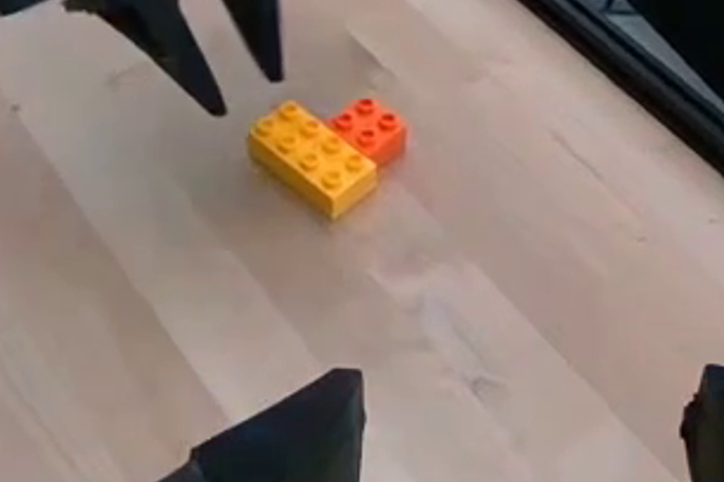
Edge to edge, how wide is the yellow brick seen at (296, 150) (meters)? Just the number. 0.035
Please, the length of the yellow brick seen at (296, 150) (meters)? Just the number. 0.067
